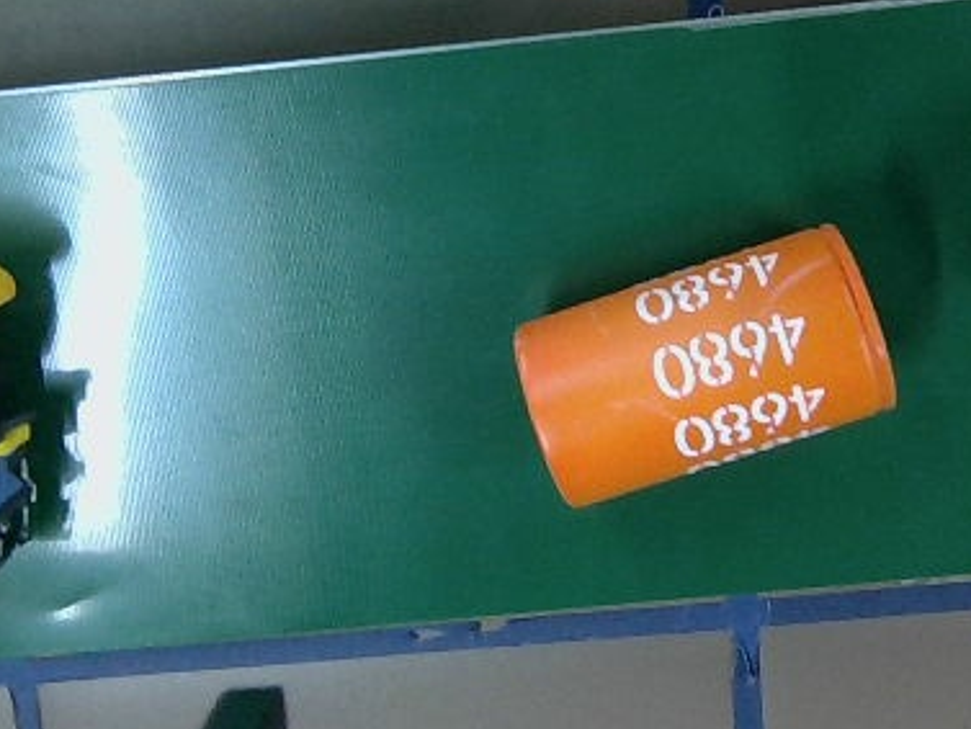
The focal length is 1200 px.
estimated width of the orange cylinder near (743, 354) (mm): 44
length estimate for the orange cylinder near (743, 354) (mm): 79
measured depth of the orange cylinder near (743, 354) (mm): 264
